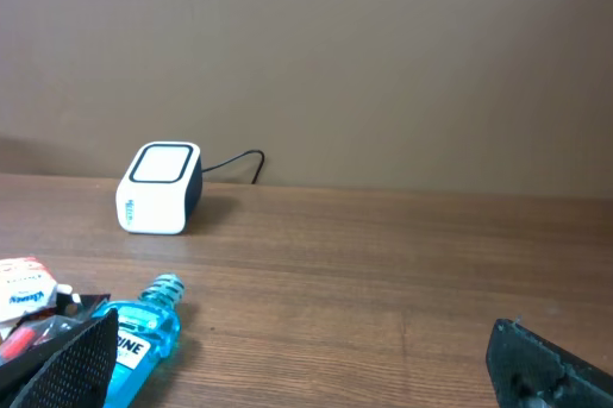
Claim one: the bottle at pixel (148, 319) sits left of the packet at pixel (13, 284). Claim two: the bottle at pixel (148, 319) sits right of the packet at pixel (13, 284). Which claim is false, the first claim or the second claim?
the first claim
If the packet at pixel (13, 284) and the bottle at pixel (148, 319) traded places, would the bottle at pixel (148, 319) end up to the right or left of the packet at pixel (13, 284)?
left
